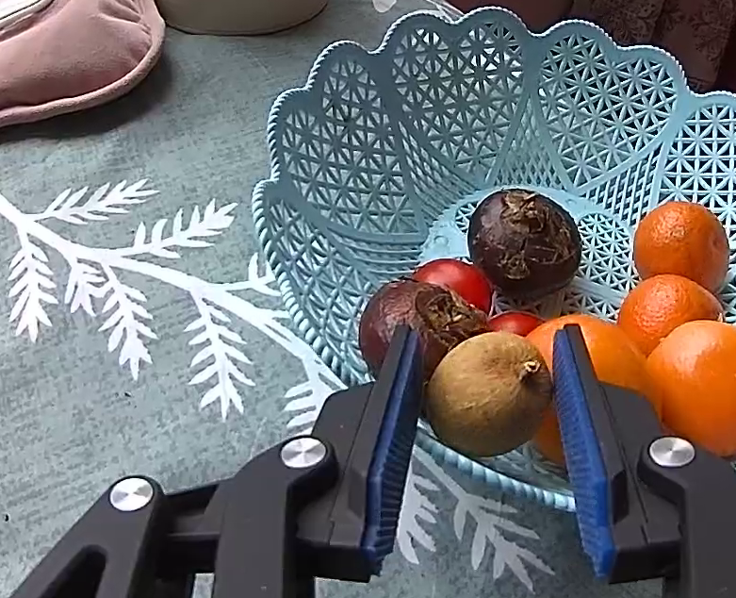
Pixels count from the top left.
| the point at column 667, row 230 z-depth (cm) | 19.0 |
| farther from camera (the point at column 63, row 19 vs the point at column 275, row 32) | point at column 275, row 32 |
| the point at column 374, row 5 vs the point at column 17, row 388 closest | point at column 17, row 388 |
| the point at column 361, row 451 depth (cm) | 8.9 |
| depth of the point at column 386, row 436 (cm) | 9.4 |
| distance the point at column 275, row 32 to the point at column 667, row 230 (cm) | 24.4 |
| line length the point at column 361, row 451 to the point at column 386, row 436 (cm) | 0.6 |
